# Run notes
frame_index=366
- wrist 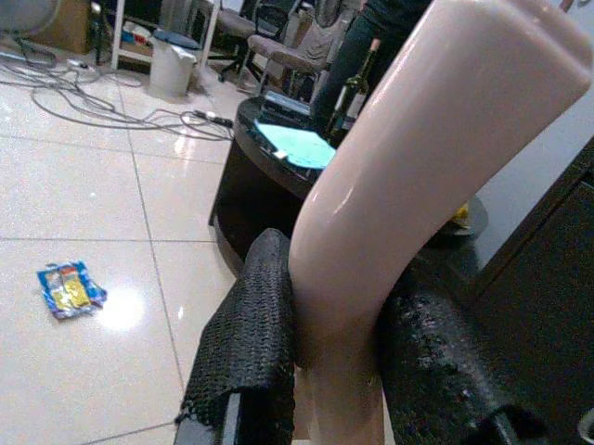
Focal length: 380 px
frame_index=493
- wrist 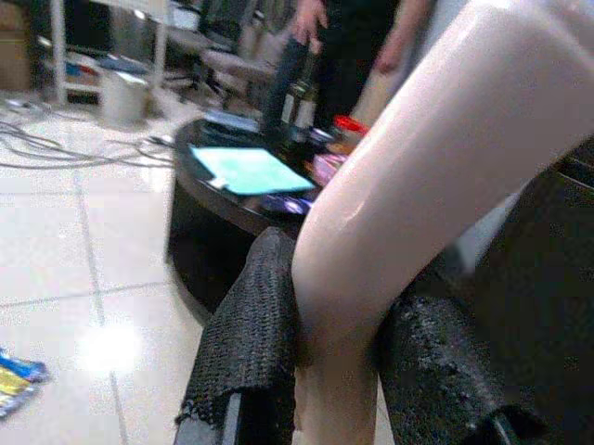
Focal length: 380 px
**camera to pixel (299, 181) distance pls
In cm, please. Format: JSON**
{"result_cm": 91.7}

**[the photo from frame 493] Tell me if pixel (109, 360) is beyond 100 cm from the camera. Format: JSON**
{"result": false}

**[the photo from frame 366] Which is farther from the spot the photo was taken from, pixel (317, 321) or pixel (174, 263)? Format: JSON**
{"result": "pixel (174, 263)"}

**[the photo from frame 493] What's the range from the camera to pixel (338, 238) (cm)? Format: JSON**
{"result_cm": 6.6}

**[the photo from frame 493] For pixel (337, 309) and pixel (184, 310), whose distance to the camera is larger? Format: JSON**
{"result": "pixel (184, 310)"}

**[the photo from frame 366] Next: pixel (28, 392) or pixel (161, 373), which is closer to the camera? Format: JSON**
{"result": "pixel (28, 392)"}

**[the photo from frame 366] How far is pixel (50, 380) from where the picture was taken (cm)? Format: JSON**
{"result_cm": 71.6}

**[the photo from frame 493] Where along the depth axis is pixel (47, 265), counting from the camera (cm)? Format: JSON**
{"result_cm": 103.6}

